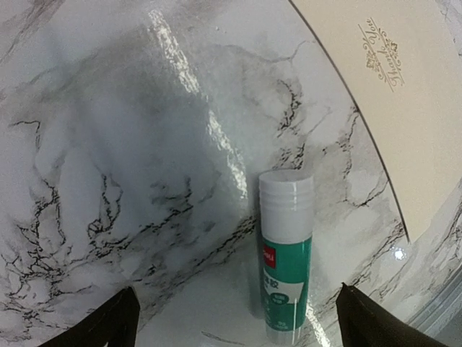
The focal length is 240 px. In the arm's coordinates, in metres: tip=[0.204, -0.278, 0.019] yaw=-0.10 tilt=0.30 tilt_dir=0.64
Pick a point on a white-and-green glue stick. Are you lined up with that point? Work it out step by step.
White-and-green glue stick: at (286, 253)
Going straight down, the gripper lands at: (232, 289)
Offset right in the picture ≈ 0.017 m
Offset up in the picture ≈ 0.027 m
Picture right, in the arm's axes = (cos(yaw), sin(yaw)) = (cos(-0.10), sin(-0.10)) = (0.995, -0.100)
Picture up, in the arm's axes = (-sin(yaw), cos(yaw)) = (0.100, 0.995)
Move = offset right × picture right + offset up × picture up = 0.017 × (0.995, -0.100) + 0.027 × (0.100, 0.995) = (0.020, 0.025) m
New position = tip + move = (0.204, -0.278) + (0.020, 0.025) = (0.224, -0.253) m
Length of the move = √(0.020² + 0.025²) = 0.032 m
Lined up (within 0.02 m)? 0.032 ≥ 0.02, so no
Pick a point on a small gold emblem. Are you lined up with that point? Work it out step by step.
Small gold emblem: at (382, 53)
Going straight down, the gripper lands at: (232, 289)
Offset right in the picture ≈ 0.076 m
Offset up in the picture ≈ 0.108 m
Picture right, in the arm's axes = (cos(yaw), sin(yaw)) = (cos(-0.10), sin(-0.10)) = (0.995, -0.100)
Picture up, in the arm's axes = (-sin(yaw), cos(yaw)) = (0.100, 0.995)
Move = offset right × picture right + offset up × picture up = 0.076 × (0.995, -0.100) + 0.108 × (0.100, 0.995) = (0.086, 0.100) m
New position = tip + move = (0.204, -0.278) + (0.086, 0.100) = (0.290, -0.178) m
Length of the move = √(0.086² + 0.100²) = 0.132 m
Lined up (within 0.02 m)? 0.132 ≥ 0.02, so no
